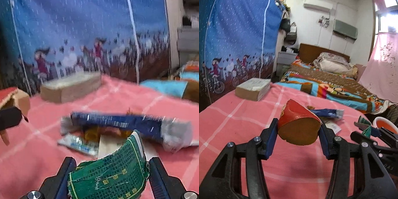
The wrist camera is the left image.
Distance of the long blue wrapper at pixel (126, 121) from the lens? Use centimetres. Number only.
20.1

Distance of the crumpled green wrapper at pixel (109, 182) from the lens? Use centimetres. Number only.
9.0

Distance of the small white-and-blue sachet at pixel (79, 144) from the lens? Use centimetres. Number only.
21.4

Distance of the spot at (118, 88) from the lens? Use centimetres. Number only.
39.5

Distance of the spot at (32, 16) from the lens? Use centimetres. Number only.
73.2

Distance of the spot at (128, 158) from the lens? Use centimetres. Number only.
10.1

